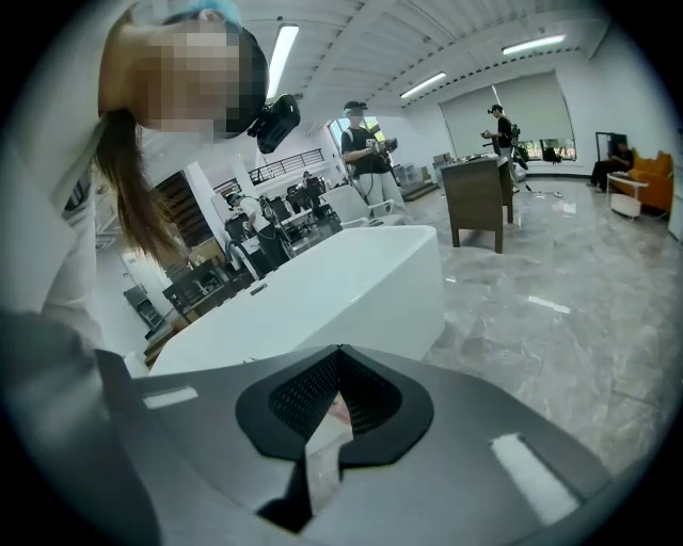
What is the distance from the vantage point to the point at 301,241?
10.167 ft

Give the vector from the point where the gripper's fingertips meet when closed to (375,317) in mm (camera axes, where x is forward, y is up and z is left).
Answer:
(335, -88, -103)

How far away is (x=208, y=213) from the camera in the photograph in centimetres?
241.3

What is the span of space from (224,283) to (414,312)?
2814 millimetres

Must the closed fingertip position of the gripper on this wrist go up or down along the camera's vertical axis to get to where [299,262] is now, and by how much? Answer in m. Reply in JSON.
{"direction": "up", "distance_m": 0.082}

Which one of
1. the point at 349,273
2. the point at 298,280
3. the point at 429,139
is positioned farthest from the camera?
the point at 429,139

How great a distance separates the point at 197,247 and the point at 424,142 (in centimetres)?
650.7

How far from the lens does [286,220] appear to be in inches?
110.96

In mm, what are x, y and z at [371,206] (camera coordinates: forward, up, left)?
(1656, 660, -331)

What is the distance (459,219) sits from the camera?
1.178 metres

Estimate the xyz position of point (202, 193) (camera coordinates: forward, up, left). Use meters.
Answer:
(2.457, 1.479, 2.769)

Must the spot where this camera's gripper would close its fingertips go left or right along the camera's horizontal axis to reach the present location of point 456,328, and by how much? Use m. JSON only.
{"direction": "right", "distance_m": 0.621}

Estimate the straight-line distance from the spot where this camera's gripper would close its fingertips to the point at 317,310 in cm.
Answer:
95.5

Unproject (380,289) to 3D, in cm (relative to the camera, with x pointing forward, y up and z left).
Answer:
(43.2, -6.0, -10.8)

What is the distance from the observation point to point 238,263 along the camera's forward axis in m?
2.807

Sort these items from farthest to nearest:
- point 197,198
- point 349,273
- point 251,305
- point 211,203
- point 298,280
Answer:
point 211,203 > point 197,198 > point 349,273 > point 298,280 > point 251,305

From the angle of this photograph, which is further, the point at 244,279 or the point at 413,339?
the point at 244,279

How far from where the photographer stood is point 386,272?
0.444 m

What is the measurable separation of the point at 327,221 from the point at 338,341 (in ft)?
11.101

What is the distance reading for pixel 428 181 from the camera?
4.580m

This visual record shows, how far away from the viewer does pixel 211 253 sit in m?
2.344

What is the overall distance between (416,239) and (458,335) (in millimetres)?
549

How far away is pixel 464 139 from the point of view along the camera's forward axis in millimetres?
3126

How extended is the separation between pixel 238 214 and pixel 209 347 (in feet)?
8.616

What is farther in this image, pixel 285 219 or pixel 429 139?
pixel 429 139

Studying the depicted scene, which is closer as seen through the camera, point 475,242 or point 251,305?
point 251,305

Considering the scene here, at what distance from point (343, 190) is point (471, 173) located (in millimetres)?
1131
